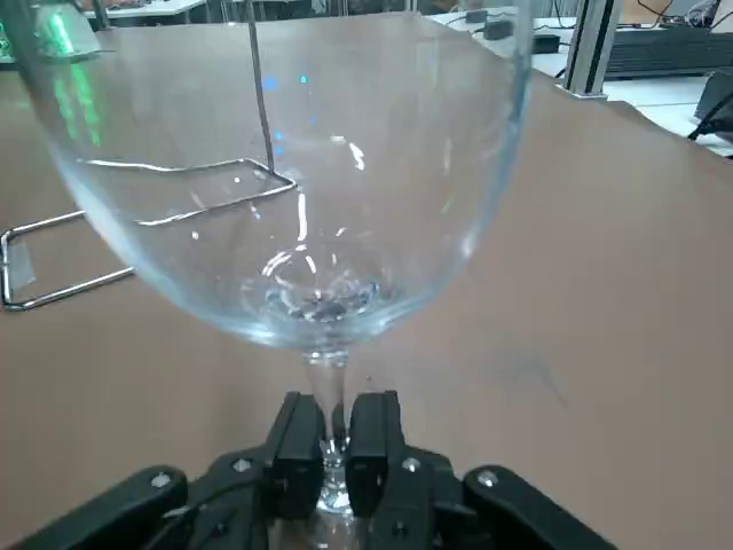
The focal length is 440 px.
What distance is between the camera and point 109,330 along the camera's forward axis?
244 millimetres

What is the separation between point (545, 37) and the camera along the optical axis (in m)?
1.02

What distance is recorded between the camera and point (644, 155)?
1.466 ft

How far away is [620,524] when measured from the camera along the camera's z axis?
155 mm

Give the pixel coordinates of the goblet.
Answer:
[288,171]

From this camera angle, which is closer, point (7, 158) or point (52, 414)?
point (52, 414)

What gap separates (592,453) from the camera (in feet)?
0.58

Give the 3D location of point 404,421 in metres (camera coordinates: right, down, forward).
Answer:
(0.015, 0.061, 0.192)

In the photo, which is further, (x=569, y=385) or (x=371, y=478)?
(x=569, y=385)

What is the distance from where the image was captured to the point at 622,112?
569 mm

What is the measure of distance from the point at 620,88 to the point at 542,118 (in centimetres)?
26.0

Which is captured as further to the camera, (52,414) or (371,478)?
(52,414)

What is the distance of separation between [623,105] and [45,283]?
0.67m

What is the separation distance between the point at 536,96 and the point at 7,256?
0.65 m

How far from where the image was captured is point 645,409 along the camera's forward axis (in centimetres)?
19.4

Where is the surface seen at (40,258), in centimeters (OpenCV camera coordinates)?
(-23.1, -1.5, 30.8)

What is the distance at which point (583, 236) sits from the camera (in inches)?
12.49
